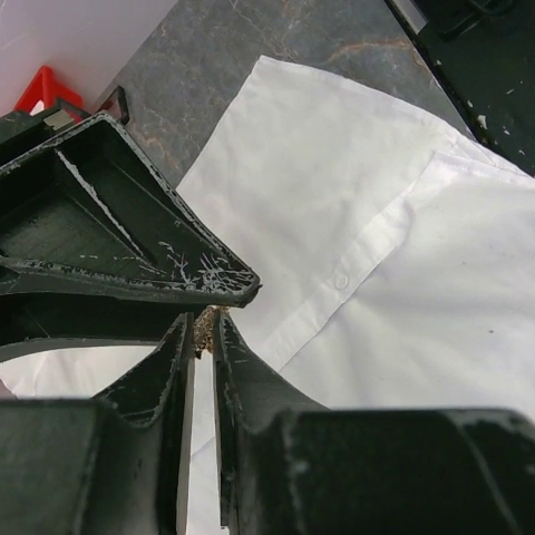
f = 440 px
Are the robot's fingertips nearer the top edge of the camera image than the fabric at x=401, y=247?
no

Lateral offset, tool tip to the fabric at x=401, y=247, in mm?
right: 136 millimetres

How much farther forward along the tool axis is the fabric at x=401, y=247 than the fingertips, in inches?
roughly 4.8 inches

